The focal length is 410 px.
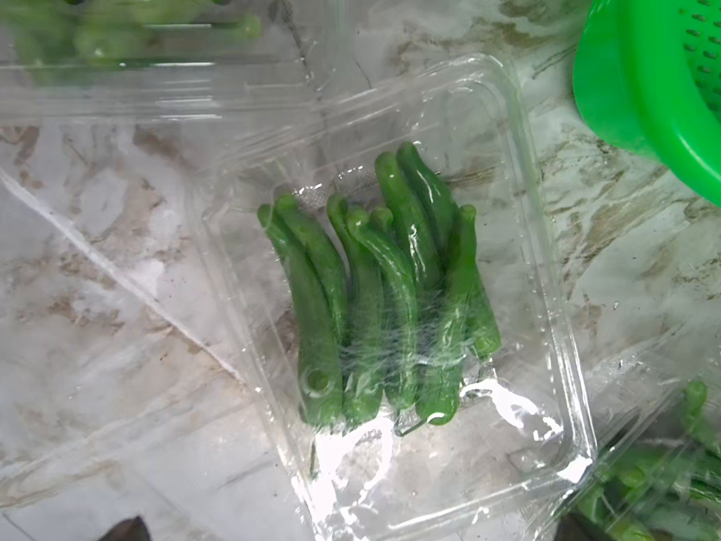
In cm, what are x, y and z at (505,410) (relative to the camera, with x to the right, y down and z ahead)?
(8.4, 7.7, 23.6)

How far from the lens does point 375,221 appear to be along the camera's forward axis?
7.41 inches

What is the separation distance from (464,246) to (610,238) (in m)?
0.097

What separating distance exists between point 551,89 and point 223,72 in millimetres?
163

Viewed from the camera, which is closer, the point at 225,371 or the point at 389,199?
the point at 389,199

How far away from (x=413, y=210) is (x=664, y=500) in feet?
0.653

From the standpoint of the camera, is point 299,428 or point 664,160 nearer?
point 664,160

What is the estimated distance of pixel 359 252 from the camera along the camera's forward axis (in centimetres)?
19.3

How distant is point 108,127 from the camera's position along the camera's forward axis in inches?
8.04

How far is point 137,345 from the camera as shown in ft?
0.714

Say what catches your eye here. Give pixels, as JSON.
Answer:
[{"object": "clear plastic clamshell container", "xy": [531, 367]}]

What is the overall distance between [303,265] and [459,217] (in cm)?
7.6

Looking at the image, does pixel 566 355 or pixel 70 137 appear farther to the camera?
pixel 566 355

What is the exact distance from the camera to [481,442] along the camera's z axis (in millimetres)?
237

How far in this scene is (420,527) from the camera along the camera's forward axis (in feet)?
0.791

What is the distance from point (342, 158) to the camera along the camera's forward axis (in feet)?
0.700

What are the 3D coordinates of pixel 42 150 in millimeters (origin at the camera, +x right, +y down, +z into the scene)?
(-155, -54, 204)

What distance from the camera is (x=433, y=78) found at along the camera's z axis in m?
0.212
